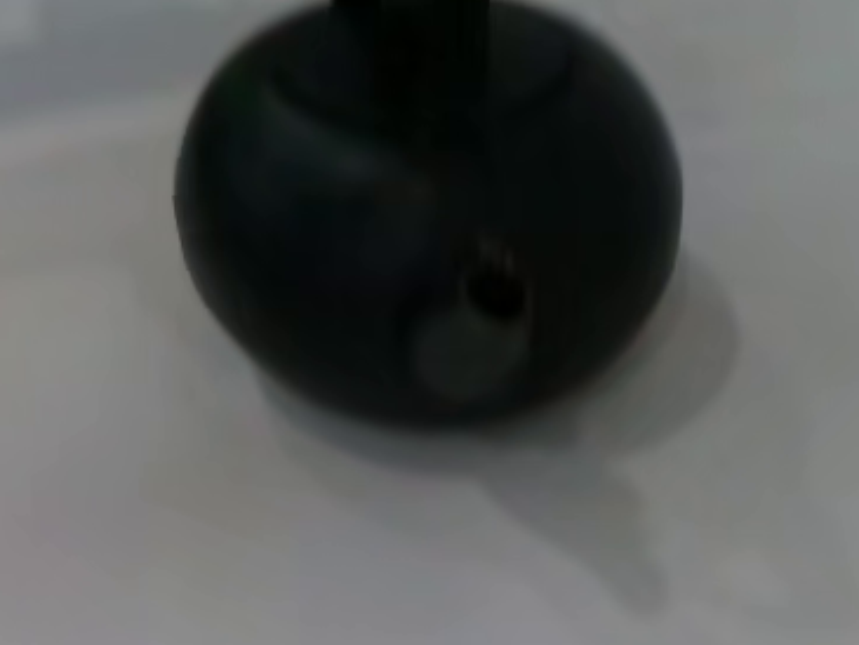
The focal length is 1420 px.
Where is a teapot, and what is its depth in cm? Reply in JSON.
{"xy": [431, 224], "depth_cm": 31.8}
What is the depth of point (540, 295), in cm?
33.2
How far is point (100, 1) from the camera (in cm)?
54.9
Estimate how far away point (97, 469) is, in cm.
36.8
